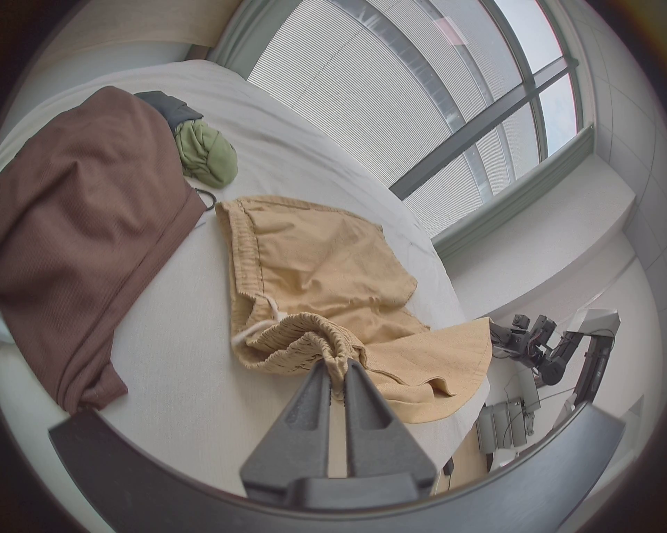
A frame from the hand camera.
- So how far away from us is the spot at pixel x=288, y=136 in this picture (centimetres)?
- 49.1 centimeters
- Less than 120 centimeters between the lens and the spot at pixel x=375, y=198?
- Yes
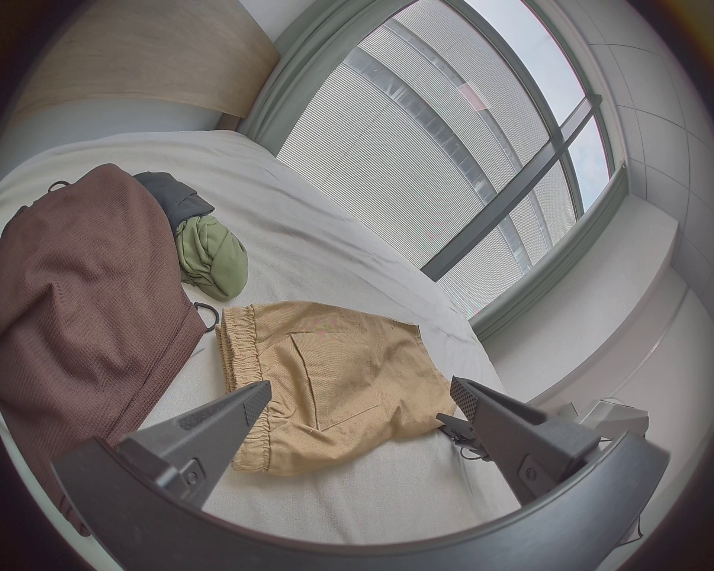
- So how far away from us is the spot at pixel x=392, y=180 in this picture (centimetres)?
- 110.8 centimeters
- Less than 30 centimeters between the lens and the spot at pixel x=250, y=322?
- Yes
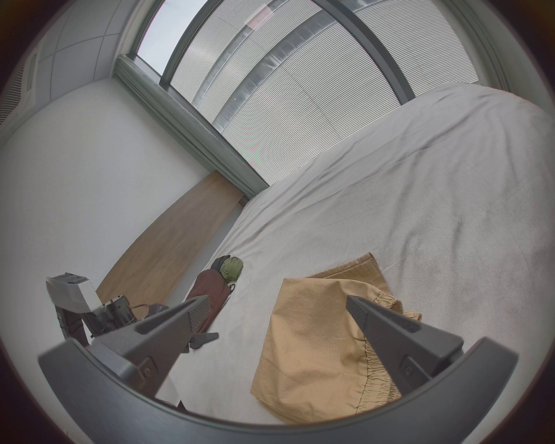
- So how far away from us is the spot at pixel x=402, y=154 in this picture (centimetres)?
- 35.2 centimeters
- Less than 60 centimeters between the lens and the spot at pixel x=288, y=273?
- Yes
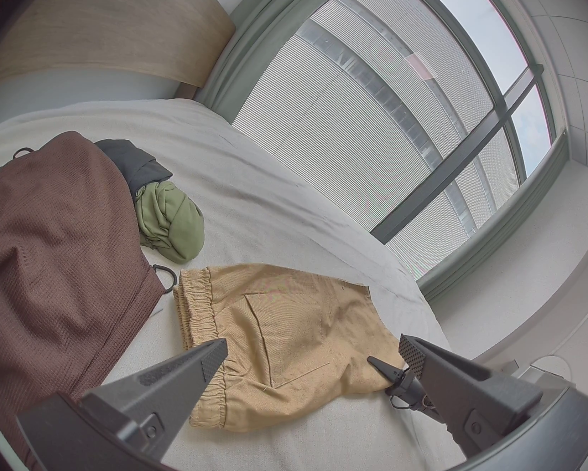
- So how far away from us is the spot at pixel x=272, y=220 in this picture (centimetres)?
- 46.6 centimeters
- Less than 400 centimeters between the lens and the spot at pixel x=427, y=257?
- Yes
